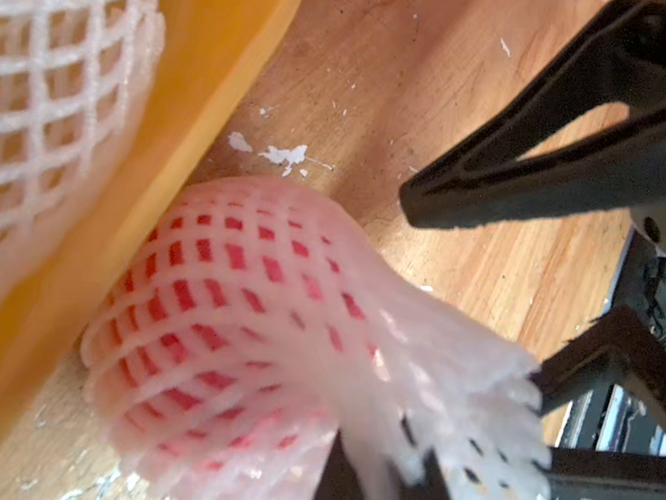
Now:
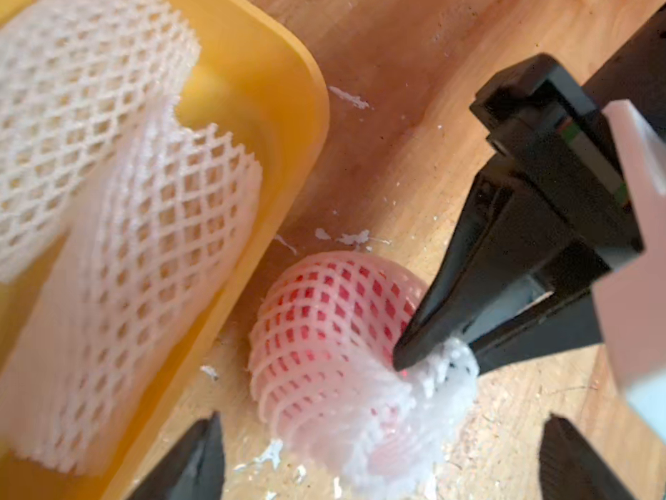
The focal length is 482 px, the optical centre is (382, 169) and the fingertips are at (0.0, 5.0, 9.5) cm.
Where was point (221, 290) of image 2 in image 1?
[63, 248]
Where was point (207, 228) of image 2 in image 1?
[41, 142]
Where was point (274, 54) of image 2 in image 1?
out of view
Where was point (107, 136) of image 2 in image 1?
out of view
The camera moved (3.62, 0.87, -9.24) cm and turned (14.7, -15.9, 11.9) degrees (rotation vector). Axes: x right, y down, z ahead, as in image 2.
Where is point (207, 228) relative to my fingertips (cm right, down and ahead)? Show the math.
Same point in image 1: (41, 142)
Lens distortion: small
Without the rotation = (41, 142) rotated by (-14.7, 15.9, -11.9) degrees = (218, 313)
Shift in y = 313 − 228 = 85 px
Pixels from centre = 313 − 169 = 144 px
Depth = (focal length × move down − pixels from centre × move ahead) ÷ shift = (482 × 0.87 − 144 × (-9.24)) ÷ 85 = (419.34 − (-1330.56)) ÷ 85 = 1749.9 ÷ 85 = 20.6 cm
Right of the camera = (x − centre x) × depth ÷ focal length = (207 − 382) × 20.6 ÷ 482 = -7.5 cm
Down from the camera = (y − centre y) × depth ÷ focal length = (228 − 169) × 20.6 ÷ 482 = 2.5 cm
Offset = (right, down, depth) − fingertips = (-7.5, 2.5, 20.6) − (0.0, 5.0, 9.5) = (-7.5, -2.5, 11.1) cm
Between the fingers? no
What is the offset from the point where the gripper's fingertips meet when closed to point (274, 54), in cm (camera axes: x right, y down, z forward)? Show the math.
Same point in image 1: out of view, so can't triangulate
Depth by eye ≈ 24.9 cm
Right of the camera ≈ -5.6 cm
Down from the camera ≈ -5.6 cm
Offset = (right, down, depth) − fingertips = (-5.6, -5.6, 24.9) − (0.0, 5.0, 9.5) = (-5.6, -10.6, 15.4) cm
Between the fingers? no
